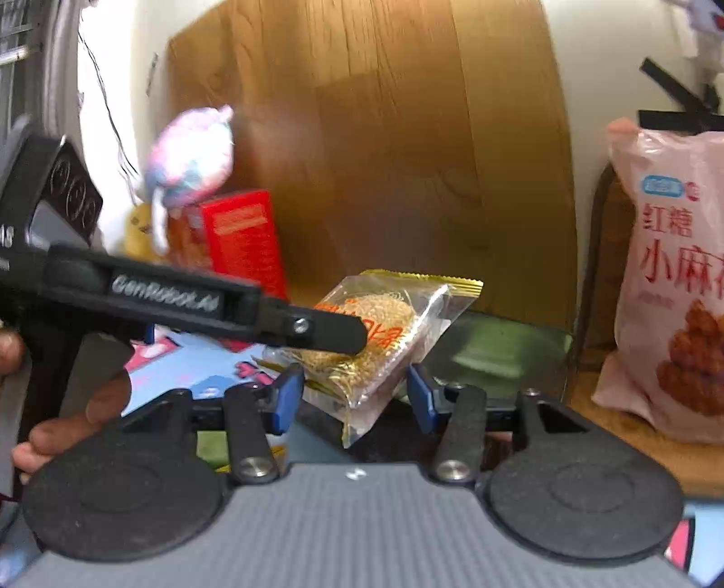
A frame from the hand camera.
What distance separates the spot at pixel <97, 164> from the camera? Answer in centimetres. 60.7cm
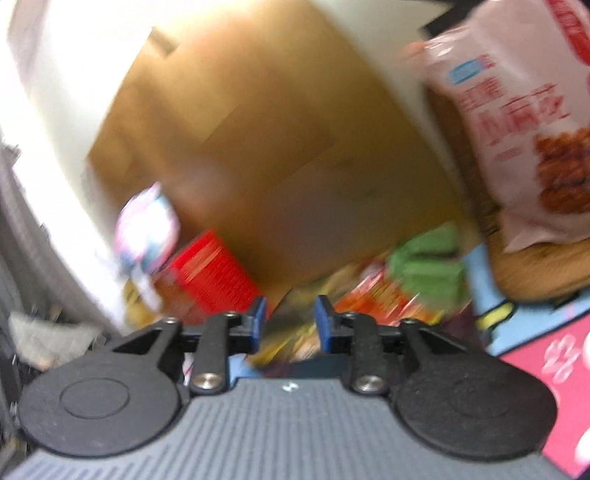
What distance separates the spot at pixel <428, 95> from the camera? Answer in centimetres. 24.5cm
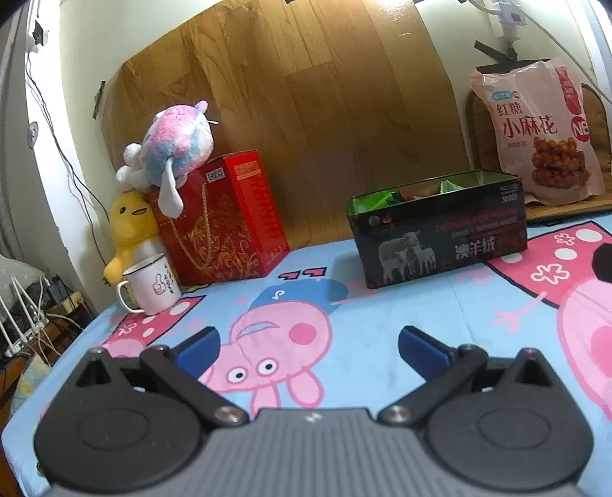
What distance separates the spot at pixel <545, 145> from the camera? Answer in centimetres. 29.1cm
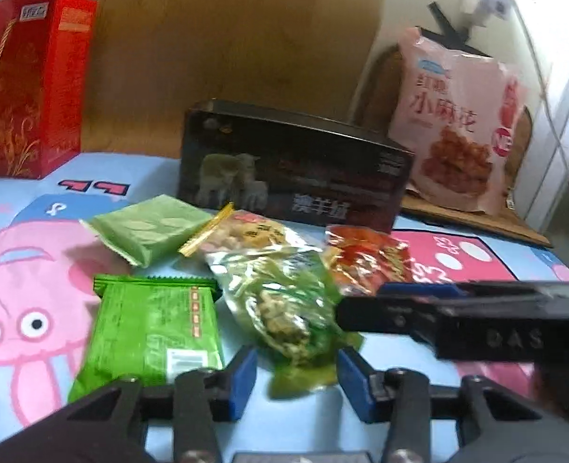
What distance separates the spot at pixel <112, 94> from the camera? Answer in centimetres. 38.6cm
